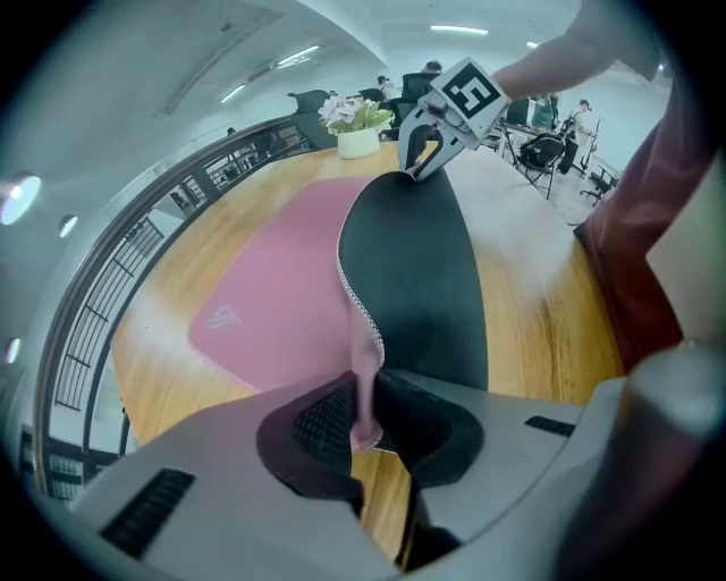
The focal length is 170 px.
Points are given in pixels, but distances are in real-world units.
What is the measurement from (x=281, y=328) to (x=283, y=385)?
5.0 centimetres

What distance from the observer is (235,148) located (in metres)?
2.911

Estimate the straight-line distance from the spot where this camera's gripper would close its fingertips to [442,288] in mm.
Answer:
80

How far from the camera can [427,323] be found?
0.121 meters

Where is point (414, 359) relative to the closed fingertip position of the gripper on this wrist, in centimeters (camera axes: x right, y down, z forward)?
(2.9, -0.3, 0.3)

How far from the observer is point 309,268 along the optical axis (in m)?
0.185

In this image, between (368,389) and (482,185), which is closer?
(368,389)

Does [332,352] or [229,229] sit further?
[229,229]

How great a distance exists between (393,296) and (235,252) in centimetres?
27.0

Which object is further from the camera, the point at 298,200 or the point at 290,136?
the point at 290,136

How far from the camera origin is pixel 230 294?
0.185 metres

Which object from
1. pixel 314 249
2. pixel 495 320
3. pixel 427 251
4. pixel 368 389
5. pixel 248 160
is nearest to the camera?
pixel 368 389

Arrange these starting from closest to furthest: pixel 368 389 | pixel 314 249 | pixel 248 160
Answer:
pixel 368 389 < pixel 314 249 < pixel 248 160

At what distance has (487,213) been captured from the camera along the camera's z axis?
0.199 meters

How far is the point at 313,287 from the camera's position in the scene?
16.8 cm

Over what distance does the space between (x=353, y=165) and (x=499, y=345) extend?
49.7 centimetres

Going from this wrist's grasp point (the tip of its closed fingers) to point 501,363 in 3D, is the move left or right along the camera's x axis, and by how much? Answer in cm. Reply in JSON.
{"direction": "right", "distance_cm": 9.4}

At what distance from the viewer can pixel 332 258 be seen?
0.618 feet

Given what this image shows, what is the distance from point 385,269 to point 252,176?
2.964ft

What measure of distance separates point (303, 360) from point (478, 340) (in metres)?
0.135

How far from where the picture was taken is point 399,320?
4.88 inches

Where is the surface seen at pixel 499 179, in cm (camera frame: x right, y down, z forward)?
(28.9, -22.7, 26.8)

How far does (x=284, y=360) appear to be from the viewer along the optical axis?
0.420ft

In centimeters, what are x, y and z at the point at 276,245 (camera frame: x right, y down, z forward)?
(-12.3, -6.0, 22.7)

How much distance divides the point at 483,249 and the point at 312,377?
207mm

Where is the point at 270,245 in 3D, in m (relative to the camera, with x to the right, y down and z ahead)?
(-0.134, -0.061, 0.230)
